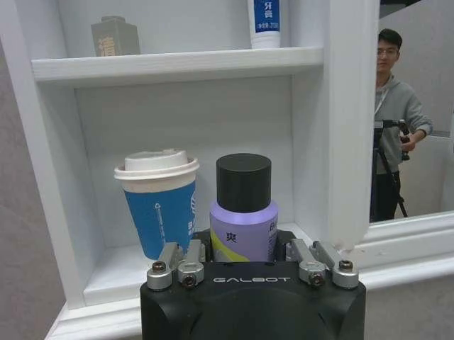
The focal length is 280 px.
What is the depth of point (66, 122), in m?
0.290
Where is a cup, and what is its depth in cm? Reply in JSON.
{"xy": [157, 202], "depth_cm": 27.1}
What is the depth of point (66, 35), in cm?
29.2
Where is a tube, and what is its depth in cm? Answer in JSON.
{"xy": [264, 21], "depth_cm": 28.5}
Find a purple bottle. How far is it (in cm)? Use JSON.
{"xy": [242, 213], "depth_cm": 17.1}
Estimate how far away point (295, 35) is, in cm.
31.0
